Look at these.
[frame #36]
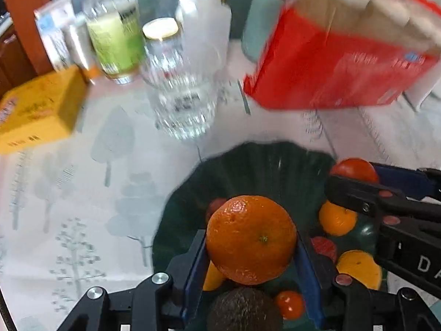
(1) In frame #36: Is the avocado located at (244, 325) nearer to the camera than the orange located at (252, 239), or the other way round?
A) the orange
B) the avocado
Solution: A)
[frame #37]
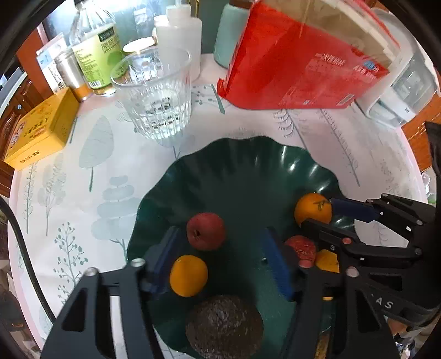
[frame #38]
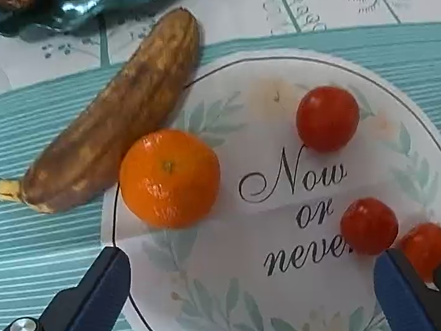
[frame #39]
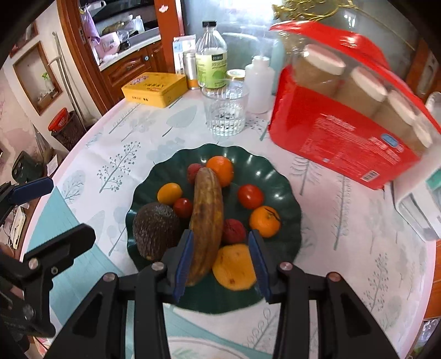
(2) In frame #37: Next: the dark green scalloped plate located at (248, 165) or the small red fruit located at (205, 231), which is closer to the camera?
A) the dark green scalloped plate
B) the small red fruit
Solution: B)
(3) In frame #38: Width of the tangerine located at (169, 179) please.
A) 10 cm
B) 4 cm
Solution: B)
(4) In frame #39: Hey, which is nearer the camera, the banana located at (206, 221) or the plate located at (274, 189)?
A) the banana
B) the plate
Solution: A)
